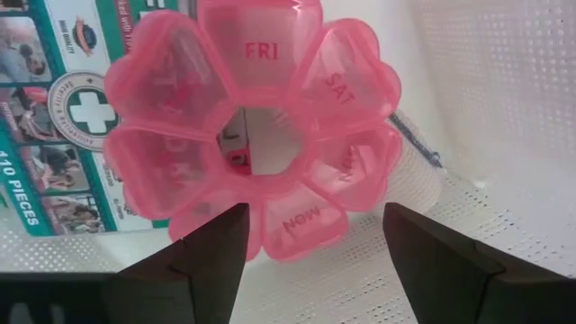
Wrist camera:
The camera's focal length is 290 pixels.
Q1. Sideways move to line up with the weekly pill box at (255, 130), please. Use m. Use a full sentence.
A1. The sideways correction needed to align the end effector with the weekly pill box at (255, 130) is 0.029 m left.

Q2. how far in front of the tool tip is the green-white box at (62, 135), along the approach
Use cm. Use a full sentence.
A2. The approach-axis offset between the TCP and the green-white box at (62, 135) is 3.3 cm.

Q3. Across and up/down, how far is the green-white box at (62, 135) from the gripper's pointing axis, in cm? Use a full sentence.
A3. To line the gripper up with the green-white box at (62, 135) in its own frame, it should move 11.4 cm left and 2.1 cm up.

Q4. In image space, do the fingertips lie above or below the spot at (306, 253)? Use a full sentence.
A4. The fingertips appear above the spot at (306, 253) in the image.

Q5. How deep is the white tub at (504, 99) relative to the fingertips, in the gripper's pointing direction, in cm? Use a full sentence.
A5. The white tub at (504, 99) lies ahead of the gripper tips, along the gripper axis, by 6.3 cm.

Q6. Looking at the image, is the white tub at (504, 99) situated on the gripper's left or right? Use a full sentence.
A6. To center on the white tub at (504, 99), the arm must translate right.

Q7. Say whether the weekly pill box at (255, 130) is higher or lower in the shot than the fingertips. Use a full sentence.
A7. In the shot, the weekly pill box at (255, 130) appears higher than the fingertips.

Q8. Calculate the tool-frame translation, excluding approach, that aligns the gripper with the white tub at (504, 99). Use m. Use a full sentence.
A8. In gripper coordinates, pointing the fingers straight at the white tub at (504, 99) calls for a shift of 0.106 m right and 0.033 m up.

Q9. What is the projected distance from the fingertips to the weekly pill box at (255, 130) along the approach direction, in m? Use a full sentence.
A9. The forward distance from the fingertips along the gripper's pointing direction to the weekly pill box at (255, 130) is 0.058 m.

